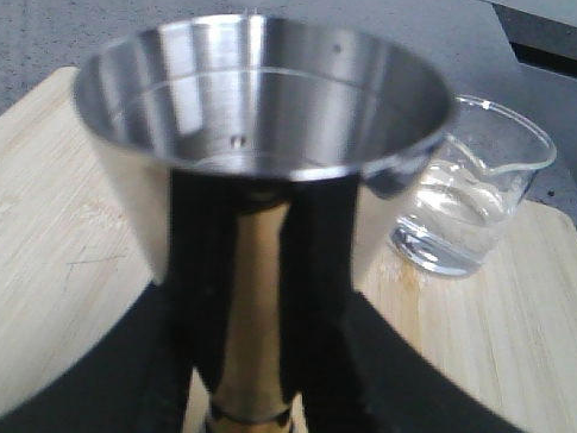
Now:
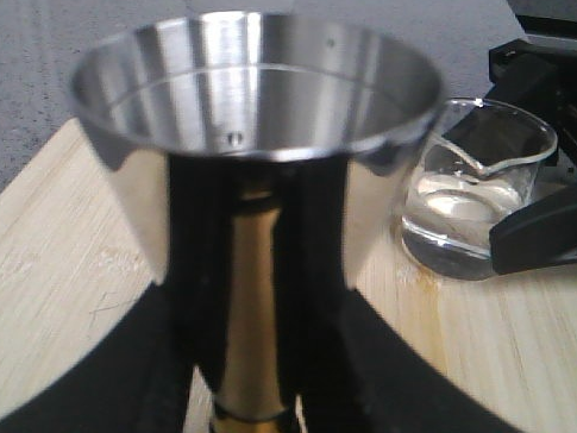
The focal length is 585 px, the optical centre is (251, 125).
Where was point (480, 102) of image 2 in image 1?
[486, 105]
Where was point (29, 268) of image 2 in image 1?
[7, 209]
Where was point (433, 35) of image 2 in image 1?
[428, 45]
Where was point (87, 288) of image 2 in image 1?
[66, 238]
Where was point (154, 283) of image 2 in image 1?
on the gripper
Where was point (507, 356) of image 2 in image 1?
[483, 361]
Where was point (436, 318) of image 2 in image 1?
[416, 315]
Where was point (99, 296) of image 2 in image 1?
[78, 248]
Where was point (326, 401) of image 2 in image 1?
on the gripper
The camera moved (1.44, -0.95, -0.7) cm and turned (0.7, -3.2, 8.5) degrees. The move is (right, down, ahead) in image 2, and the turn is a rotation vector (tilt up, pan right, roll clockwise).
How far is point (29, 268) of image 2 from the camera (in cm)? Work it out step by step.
Match in image 1: (7, 209)
Lens distortion: small
Corrected for the turn = (7, 209) rotated by (-0.7, 3.2, -8.5) degrees = (59, 247)
Shift in x = 59 - 29 = 30 px
Pixels from centre = 59 - 251 = -192 px
Depth = (focal length * move right - pixels from centre * move ahead) / shift = (585 * 1.44 - (-192) * (-0.7)) / 30 = (842.4 - 134.4) / 30 = 708 / 30 = 23.6 cm
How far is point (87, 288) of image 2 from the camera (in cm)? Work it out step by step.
Match in image 1: (66, 238)
Lens distortion: small
Corrected for the turn = (66, 238) rotated by (-0.7, 3.2, -8.5) degrees = (120, 267)
Shift in x = 120 - 87 = 33 px
Pixels from centre = 120 - 251 = -131 px
Depth = (focal length * move right - pixels from centre * move ahead) / shift = (585 * 1.44 - (-131) * (-0.7)) / 33 = (842.4 - 91.7) / 33 = 750.7 / 33 = 22.7 cm
